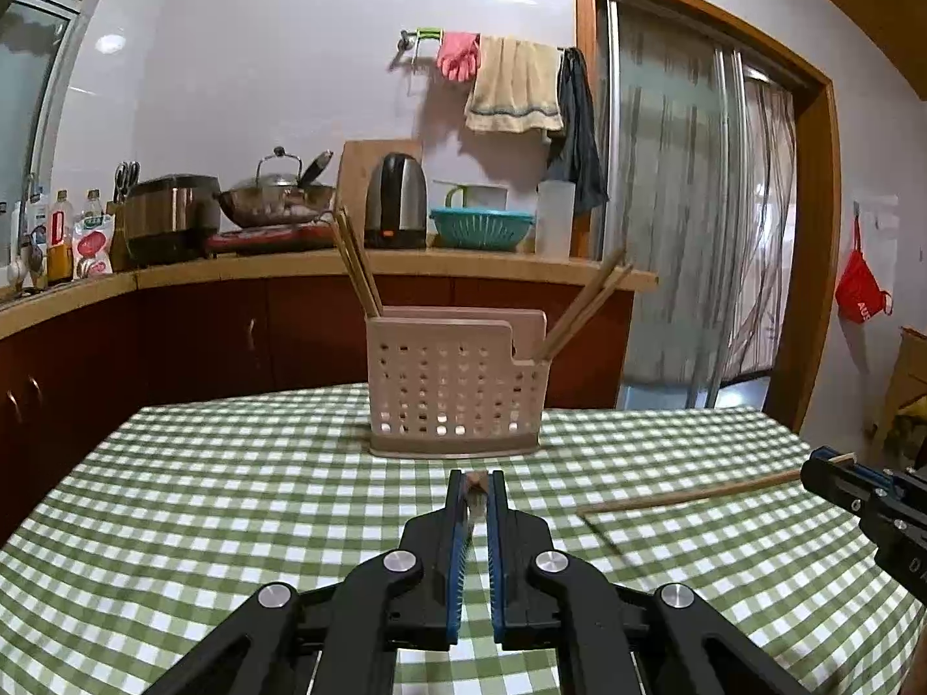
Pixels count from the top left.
To reach the wooden chopstick @ 587,294, the kettle @ 396,200 would have to move horizontally in the image, toward the right.
the kettle @ 396,200 is the destination; in depth from the camera, the basket @ 457,385 goes farther
toward the kettle @ 396,200, the camera-relative depth direction for the wooden chopstick @ 587,294: farther
the on-screen vertical direction for getting the kettle @ 396,200 to the basket @ 457,385 is down
